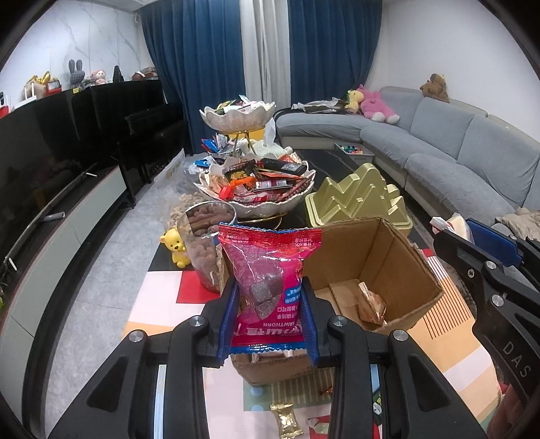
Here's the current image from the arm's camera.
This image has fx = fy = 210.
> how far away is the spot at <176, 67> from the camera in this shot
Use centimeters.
172.1 centimeters
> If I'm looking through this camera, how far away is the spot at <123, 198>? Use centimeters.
131.0 centimeters
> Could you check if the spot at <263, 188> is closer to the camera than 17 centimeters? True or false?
false
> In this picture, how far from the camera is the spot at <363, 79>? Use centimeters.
193.8 centimeters
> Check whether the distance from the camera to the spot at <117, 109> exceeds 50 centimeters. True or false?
true
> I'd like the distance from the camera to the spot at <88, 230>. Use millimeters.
927 millimeters
